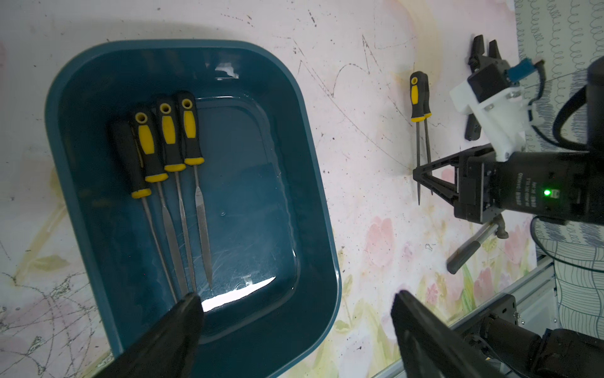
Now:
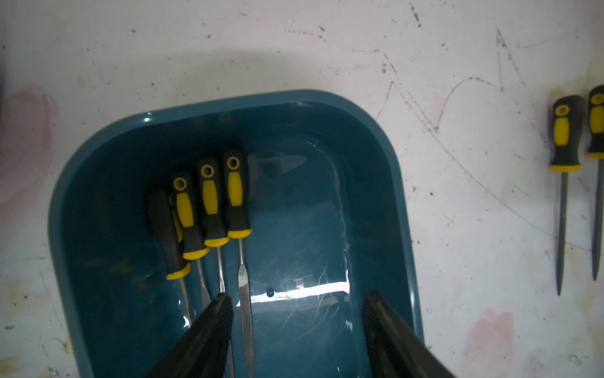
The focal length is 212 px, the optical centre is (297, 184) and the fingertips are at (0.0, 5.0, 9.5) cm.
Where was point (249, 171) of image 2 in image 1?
[198, 115]
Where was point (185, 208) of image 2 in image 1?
[146, 138]
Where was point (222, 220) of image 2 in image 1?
[179, 150]
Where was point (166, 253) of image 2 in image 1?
[131, 178]
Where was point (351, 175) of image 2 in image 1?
[276, 118]
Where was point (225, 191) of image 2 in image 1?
[181, 126]
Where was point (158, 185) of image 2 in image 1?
[121, 119]
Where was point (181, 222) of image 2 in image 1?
[143, 150]
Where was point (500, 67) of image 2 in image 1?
[366, 59]
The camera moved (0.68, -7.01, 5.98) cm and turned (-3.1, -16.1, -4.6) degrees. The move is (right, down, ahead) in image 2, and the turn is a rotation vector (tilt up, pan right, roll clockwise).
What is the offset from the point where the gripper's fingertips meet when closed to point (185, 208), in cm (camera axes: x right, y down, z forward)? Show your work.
Same point in image 1: (146, 138)
Lens distortion: small
With the camera's turn undone = (146, 138) rotated by (3.1, 16.1, 4.6) degrees = (225, 125)
Parallax in y = 125 - 208 = -83 px
Pixels from centre = 125 - 184 = -59 px
Depth = (focal length * move down - pixels from centre * move ahead) / parallax = (212 * (-7.01) - (-59) * 5.98) / (-83) = (-1486.12 - (-352.82)) / (-83) = -1133.3 / (-83) = 13.7 cm
Right of the camera = (x - centre x) * depth / focal length = (185 - 297) * 13.7 / 212 = -7.2 cm
Down from the camera = (y - centre y) * depth / focal length = (208 - 184) * 13.7 / 212 = 1.6 cm
From the fingertips = (right, down, depth) - fingertips = (-7.2, 1.6, 13.7) - (0.0, 5.0, 9.5) = (-7.2, -3.4, 4.2) cm
Between the fingers? no
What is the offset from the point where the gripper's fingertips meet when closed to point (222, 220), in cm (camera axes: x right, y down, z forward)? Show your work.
Same point in image 1: (179, 150)
Lens distortion: small
With the camera's turn undone = (179, 150) rotated by (3.1, 16.1, 4.6) degrees = (250, 136)
Parallax in y = 136 - 220 = -84 px
Pixels from centre = 136 - 184 = -48 px
Depth = (focal length * move down - pixels from centre * move ahead) / parallax = (212 * (-7.01) - (-48) * 5.98) / (-84) = (-1486.12 - (-287.04)) / (-84) = -1199.08 / (-84) = 14.3 cm
Right of the camera = (x - centre x) * depth / focal length = (222 - 297) * 14.3 / 212 = -5.1 cm
Down from the camera = (y - centre y) * depth / focal length = (220 - 184) * 14.3 / 212 = 2.4 cm
From the fingertips = (right, down, depth) - fingertips = (-5.1, 2.4, 14.3) - (0.0, 5.0, 9.5) = (-5.1, -2.6, 4.8) cm
Between the fingers? no
